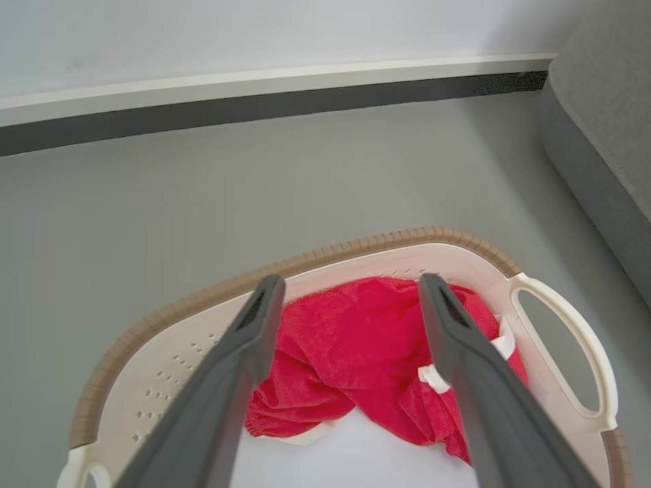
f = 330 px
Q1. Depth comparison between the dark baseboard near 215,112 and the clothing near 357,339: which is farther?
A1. the dark baseboard

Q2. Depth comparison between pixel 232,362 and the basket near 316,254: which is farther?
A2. the basket near 316,254

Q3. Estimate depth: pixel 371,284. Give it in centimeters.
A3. 25.4 cm

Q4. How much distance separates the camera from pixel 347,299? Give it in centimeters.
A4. 24.7 cm

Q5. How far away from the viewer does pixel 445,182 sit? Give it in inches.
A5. 18.7 in

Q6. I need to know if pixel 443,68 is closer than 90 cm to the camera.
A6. yes

